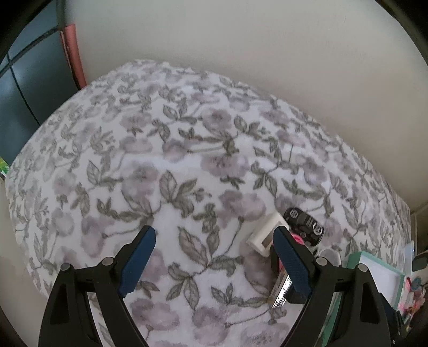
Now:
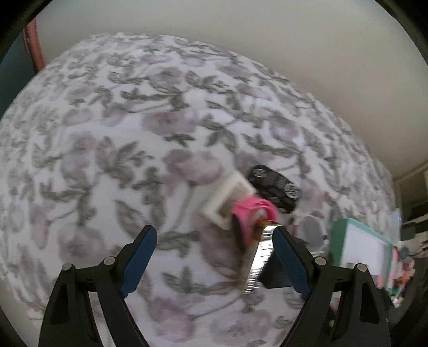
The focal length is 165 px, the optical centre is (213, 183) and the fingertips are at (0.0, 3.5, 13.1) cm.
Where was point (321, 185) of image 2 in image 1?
[341, 223]
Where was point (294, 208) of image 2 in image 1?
[318, 242]
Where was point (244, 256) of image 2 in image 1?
[277, 278]
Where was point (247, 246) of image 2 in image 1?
[280, 270]
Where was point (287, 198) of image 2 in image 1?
[313, 234]
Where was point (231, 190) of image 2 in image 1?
[273, 227]
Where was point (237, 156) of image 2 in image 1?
[277, 199]
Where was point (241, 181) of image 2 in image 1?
[281, 221]
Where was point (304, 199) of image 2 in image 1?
[326, 235]
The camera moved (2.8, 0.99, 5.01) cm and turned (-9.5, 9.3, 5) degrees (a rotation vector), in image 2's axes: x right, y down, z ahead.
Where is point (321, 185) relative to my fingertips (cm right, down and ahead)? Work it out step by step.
Same point in image 1: (341, 223)
Lens distortion: too large to triangulate
Estimated depth ≈ 22.0 cm
Right of the camera ≈ 17.0 cm
Down from the camera ≈ 0.4 cm
Offset = (right, down, depth) - fingertips = (17.0, 0.4, 22.0) - (0.0, 3.5, 13.1) = (17.0, -3.1, 8.9) cm
Between the fingers? no
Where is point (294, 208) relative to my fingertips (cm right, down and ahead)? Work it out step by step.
Same point in image 1: (318, 242)
Lens distortion: too large to triangulate
Estimated depth ≈ 17.5 cm
Right of the camera ≈ 9.5 cm
Down from the camera ≈ 2.9 cm
Offset = (right, down, depth) - fingertips = (9.5, 2.9, 17.5) - (0.0, 3.5, 13.1) = (9.5, -0.6, 4.4) cm
Between the fingers? no
